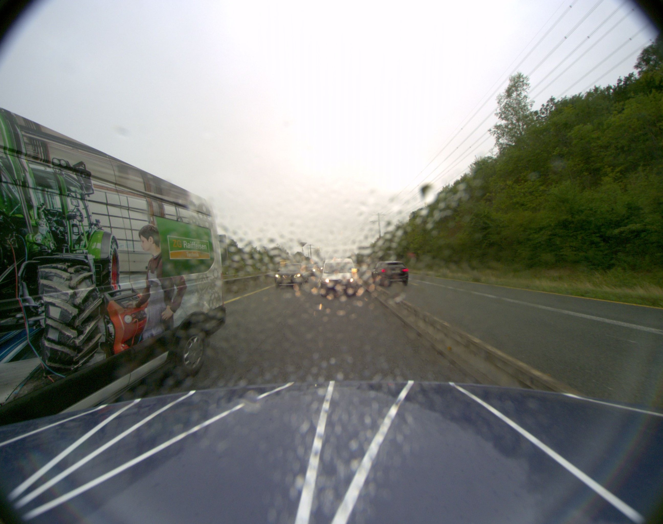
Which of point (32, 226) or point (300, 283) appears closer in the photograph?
point (32, 226)

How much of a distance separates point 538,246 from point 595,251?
3.19 meters

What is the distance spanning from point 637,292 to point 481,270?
11.5m

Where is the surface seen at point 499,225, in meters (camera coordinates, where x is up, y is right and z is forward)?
(3.23, 13.66, 19.06)

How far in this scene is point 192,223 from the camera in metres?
3.50

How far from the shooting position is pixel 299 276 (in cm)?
1527

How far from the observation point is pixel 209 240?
12.8 feet

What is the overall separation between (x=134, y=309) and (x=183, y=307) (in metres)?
0.76

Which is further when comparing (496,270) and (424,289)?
(496,270)

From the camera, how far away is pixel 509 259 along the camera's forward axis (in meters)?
17.2

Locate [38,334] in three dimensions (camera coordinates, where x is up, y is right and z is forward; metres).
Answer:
(-0.48, -2.01, 1.59)

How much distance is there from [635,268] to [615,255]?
4.19 feet

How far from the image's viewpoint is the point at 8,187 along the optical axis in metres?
1.53

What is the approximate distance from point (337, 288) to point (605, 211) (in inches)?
520

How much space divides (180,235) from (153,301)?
1.00 meters

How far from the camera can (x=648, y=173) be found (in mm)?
13418

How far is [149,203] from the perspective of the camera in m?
2.73

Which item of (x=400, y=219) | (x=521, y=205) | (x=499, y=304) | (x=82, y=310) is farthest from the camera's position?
(x=400, y=219)

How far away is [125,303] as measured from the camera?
2267 mm

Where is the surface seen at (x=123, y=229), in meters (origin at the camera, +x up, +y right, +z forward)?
(0.35, -2.10, 2.34)

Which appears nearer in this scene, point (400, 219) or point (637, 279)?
point (637, 279)

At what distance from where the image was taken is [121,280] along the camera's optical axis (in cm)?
225

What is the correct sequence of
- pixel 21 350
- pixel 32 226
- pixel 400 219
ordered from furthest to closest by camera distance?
pixel 400 219 → pixel 32 226 → pixel 21 350
